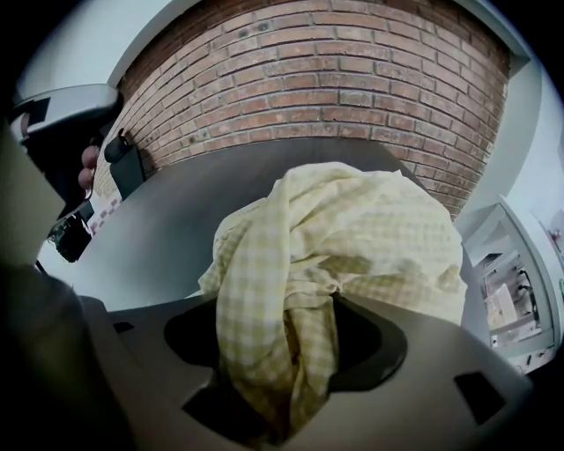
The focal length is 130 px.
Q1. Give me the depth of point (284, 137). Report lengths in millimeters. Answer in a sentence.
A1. The camera is separated from point (284, 137) by 455 millimeters.

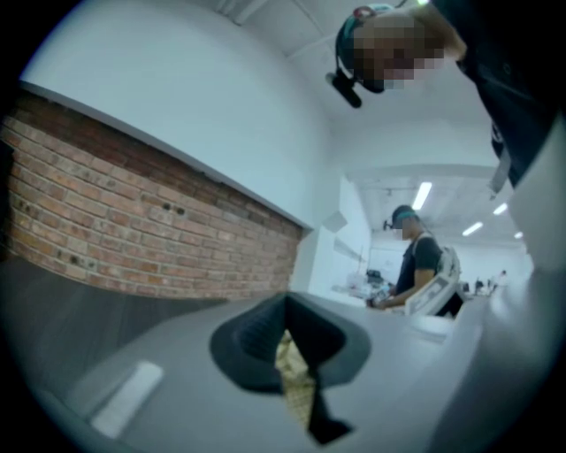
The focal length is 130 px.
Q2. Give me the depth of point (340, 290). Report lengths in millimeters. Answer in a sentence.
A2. The camera is separated from point (340, 290) by 2056 millimeters.

